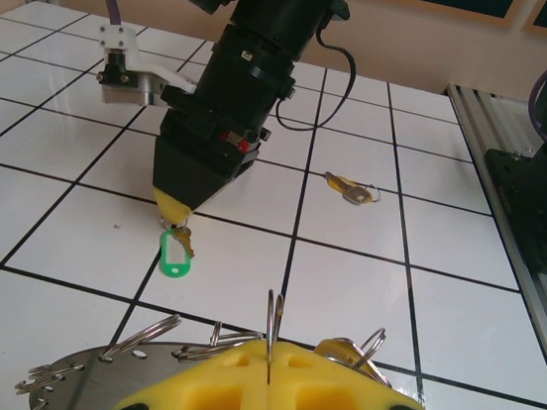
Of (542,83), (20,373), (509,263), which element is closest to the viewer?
(20,373)

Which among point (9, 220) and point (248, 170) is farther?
point (248, 170)

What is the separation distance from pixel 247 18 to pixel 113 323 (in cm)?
21.5

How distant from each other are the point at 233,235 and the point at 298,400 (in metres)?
0.263

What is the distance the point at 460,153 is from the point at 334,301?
311mm

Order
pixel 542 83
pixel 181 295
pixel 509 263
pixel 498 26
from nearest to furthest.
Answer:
pixel 181 295 → pixel 509 263 → pixel 542 83 → pixel 498 26

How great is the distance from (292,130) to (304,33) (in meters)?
0.216

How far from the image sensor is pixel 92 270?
27.9 cm

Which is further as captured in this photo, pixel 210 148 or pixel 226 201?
pixel 226 201

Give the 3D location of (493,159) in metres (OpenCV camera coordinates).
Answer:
(0.268, -0.055, 0.483)

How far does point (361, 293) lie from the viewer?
1.004 feet

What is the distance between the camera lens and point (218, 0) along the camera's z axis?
24.9 cm

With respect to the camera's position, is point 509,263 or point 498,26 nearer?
point 509,263

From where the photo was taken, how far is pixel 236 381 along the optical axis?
70 millimetres

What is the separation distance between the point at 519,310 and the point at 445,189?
15.4 centimetres

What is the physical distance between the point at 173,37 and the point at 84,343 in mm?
529

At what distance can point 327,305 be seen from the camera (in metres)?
0.292

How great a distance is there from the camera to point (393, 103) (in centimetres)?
58.0

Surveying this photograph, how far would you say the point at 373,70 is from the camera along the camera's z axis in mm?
681

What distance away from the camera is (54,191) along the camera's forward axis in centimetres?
33.2

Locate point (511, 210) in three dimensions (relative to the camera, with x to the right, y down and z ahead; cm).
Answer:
(25.0, 0.6, 41.5)

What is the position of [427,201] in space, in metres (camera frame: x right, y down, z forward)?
(0.161, -0.003, 0.412)

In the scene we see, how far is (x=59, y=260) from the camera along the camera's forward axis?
28.1 centimetres
